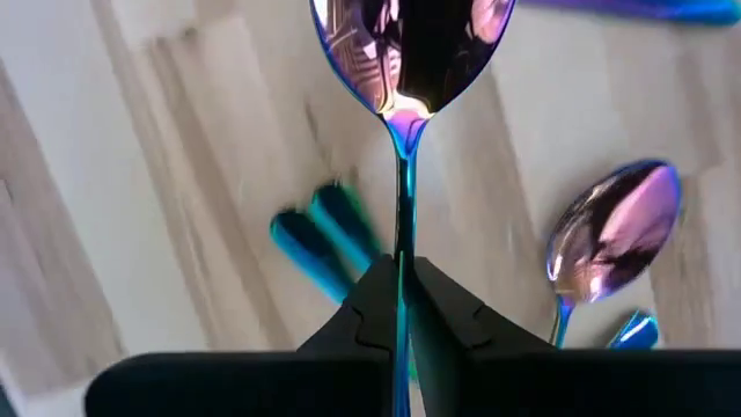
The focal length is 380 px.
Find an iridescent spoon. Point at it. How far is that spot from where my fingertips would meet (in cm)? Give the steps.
Where the fingertips would meet: pixel (405, 274), depth: about 10.9 cm
Iridescent spoon: pixel (614, 229), depth: about 15.6 cm
Forward = object depth - fingertip depth = 15.6 - 10.9 = 4.7 cm
Right of the fingertips: about 9.2 cm
Down from the fingertips: about -1.0 cm
Straight-line distance = sqrt(forward^2 + right^2 + down^2) = sqrt(4.7^2 + 9.2^2 + (-1.0)^2) = 10.4 cm
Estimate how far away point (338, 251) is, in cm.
15.2
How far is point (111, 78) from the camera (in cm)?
14.1
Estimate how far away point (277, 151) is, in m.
0.148
